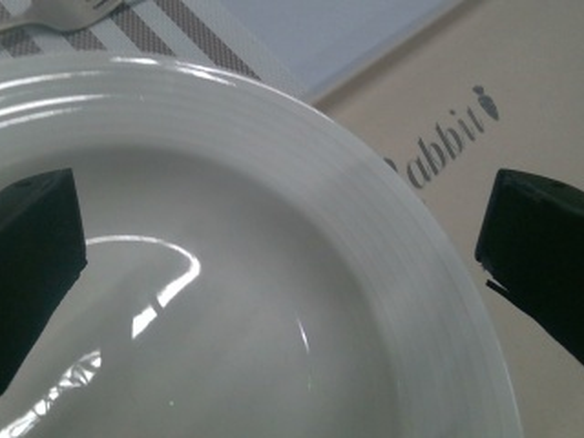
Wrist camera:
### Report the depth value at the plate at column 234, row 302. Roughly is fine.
13cm

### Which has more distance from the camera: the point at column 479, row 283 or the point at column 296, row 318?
the point at column 479, row 283

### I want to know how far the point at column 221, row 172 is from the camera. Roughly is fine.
13cm

